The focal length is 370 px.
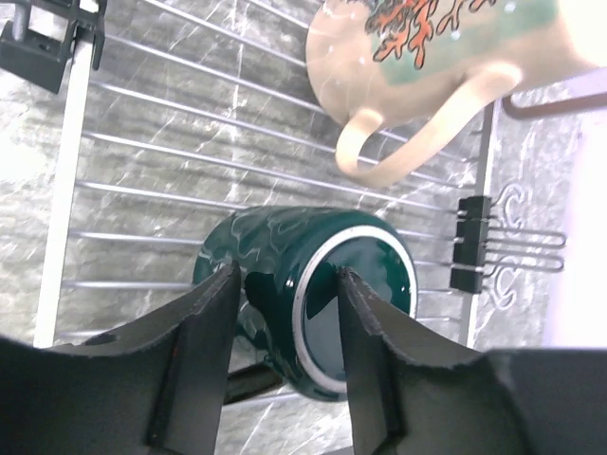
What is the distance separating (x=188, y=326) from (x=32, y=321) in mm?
169

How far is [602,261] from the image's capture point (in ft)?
1.794

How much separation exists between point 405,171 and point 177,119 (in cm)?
14.5

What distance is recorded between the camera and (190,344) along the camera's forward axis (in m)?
0.084

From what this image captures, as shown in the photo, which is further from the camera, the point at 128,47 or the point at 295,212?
the point at 128,47

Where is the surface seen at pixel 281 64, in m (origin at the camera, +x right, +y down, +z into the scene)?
(-0.015, -0.121, 0.272)

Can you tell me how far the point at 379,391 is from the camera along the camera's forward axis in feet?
0.219

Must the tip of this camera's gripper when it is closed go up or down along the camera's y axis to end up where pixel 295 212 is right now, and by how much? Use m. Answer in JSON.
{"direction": "up", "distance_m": 0.025}

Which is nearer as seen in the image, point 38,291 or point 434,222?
point 38,291

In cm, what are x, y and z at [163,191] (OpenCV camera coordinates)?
(-8.7, -2.5, 23.3)

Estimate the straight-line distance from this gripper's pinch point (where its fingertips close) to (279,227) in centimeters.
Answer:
2.1

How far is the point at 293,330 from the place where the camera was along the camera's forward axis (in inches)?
5.38

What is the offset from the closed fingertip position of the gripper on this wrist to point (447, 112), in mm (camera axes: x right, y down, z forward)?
(73, -72, 22)

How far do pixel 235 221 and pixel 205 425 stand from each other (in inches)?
4.32

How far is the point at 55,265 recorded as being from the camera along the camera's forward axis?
14.7 cm

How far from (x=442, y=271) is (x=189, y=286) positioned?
265 millimetres

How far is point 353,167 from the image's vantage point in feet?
0.714

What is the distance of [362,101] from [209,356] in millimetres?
169

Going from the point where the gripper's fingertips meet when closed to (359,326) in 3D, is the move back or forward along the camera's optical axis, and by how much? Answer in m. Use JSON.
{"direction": "back", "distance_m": 0.060}

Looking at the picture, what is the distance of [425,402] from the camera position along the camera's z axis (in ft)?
0.169

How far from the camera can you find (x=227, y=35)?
0.247m

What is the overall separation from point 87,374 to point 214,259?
143 millimetres

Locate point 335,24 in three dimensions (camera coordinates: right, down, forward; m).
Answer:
(0.019, -0.118, 0.211)

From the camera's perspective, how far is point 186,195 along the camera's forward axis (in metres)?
0.241

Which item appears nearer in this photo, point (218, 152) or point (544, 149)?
point (218, 152)

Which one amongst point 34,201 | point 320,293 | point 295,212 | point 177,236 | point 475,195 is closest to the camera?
point 320,293

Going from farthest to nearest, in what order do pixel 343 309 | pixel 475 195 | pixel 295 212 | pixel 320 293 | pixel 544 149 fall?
1. pixel 544 149
2. pixel 475 195
3. pixel 295 212
4. pixel 320 293
5. pixel 343 309
